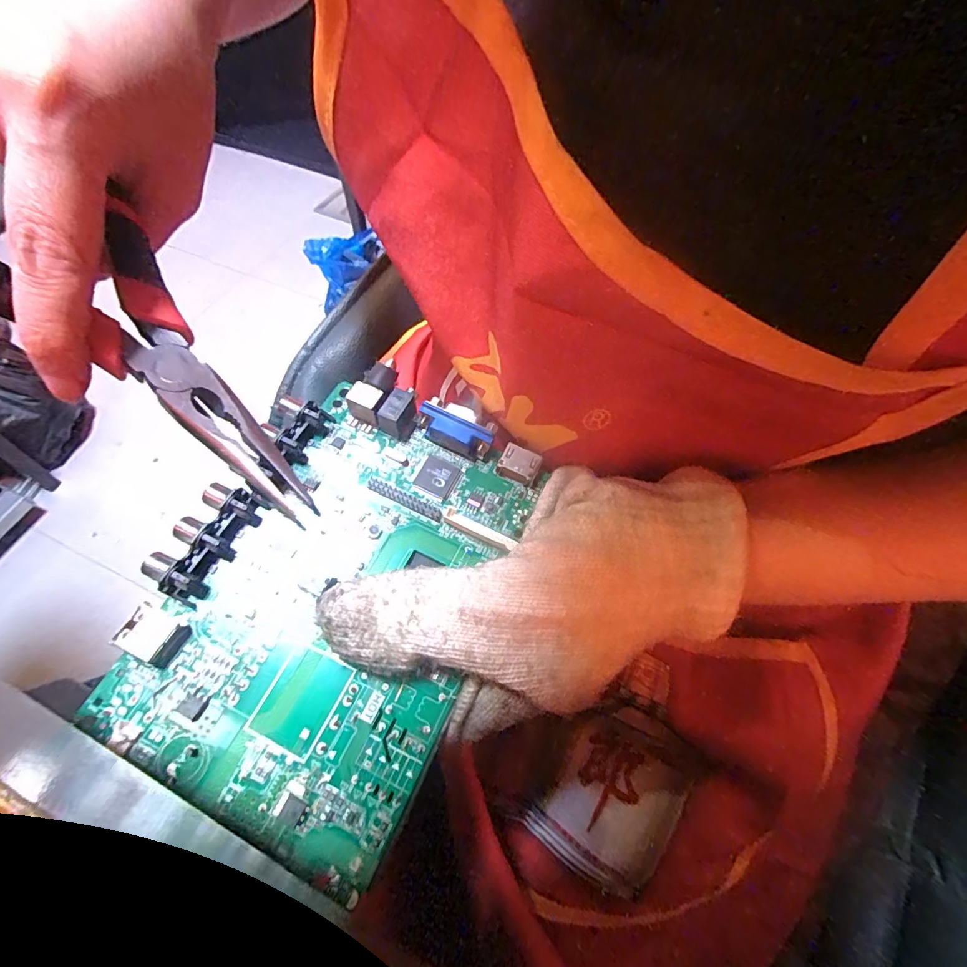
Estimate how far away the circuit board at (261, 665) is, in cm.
15.6
